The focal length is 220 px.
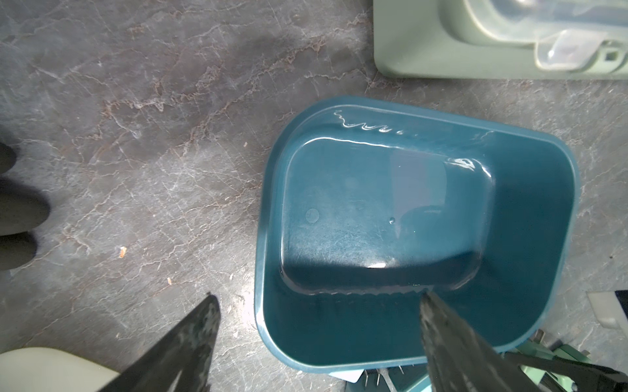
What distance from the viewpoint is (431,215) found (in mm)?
219

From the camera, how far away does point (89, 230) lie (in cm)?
16.0

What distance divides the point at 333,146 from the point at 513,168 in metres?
0.17

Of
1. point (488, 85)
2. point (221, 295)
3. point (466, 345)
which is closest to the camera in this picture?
point (466, 345)

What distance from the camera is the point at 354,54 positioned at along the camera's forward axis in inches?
7.15

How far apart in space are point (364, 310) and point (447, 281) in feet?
0.34

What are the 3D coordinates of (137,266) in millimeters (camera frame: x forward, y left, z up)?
(170, 139, -55)

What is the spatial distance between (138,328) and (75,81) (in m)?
0.17

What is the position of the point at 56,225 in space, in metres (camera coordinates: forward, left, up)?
(0.155, 0.184, -0.023)

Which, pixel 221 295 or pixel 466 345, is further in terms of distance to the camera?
pixel 221 295

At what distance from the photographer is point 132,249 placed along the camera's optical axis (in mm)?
167

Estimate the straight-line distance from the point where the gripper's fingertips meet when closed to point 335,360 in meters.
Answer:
0.08

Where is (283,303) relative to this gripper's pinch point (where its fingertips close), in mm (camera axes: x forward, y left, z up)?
(77, 26, -32)

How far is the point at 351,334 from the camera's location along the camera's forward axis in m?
0.17

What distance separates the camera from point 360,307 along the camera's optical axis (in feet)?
0.65

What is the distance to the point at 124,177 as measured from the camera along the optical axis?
0.16 metres

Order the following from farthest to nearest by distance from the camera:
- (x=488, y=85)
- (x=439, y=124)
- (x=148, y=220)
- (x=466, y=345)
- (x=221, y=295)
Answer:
(x=488, y=85) → (x=221, y=295) → (x=148, y=220) → (x=439, y=124) → (x=466, y=345)

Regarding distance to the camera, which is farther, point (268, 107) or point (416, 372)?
point (416, 372)

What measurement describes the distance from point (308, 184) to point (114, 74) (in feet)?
0.50

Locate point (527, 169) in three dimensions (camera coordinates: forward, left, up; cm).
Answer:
(19.4, -18.6, 1.8)

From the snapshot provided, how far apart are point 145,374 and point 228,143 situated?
0.14 meters

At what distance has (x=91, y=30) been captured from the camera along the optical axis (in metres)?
0.14

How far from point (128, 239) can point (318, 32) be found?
0.21m

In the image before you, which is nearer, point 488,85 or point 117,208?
point 117,208

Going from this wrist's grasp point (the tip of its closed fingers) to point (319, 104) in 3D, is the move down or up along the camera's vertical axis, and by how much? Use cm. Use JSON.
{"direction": "up", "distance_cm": 9.5}

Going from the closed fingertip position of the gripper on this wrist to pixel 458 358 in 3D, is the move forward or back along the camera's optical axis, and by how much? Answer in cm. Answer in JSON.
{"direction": "back", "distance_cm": 2.2}

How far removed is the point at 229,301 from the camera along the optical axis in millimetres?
190
